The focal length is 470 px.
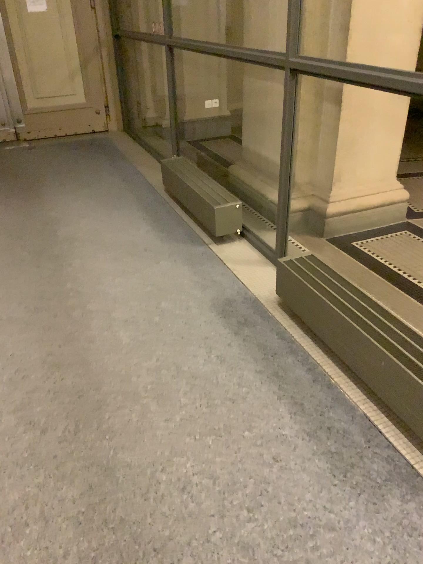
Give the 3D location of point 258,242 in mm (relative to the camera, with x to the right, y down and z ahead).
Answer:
(306, -218, 3029)

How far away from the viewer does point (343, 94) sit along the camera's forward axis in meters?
2.91

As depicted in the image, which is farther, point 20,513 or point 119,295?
point 119,295

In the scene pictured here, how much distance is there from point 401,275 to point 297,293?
0.79 m

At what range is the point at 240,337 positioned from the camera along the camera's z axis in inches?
89.8

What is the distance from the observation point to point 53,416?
186 centimetres

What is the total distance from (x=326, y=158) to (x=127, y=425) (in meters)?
2.27

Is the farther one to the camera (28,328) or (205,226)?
(205,226)

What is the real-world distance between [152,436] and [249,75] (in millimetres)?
2481

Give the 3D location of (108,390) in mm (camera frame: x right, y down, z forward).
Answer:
(-437, 486, 1990)

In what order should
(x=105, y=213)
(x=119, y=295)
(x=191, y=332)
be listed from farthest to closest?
(x=105, y=213) → (x=119, y=295) → (x=191, y=332)

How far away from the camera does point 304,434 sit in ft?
5.74

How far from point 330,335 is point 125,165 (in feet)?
11.0

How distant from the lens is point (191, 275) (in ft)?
9.28

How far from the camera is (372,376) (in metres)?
1.83

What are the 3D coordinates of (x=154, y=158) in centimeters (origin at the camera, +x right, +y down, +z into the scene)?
(-59, -123, 491)

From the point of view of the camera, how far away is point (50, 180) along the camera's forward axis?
4457mm

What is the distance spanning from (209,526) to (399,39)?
293 cm

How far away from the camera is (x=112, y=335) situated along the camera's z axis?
91.7 inches

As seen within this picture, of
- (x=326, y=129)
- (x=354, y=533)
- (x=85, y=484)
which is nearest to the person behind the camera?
(x=354, y=533)

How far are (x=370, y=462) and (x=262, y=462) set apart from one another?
38 centimetres

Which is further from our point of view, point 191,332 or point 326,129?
point 326,129

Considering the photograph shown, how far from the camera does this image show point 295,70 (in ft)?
7.38
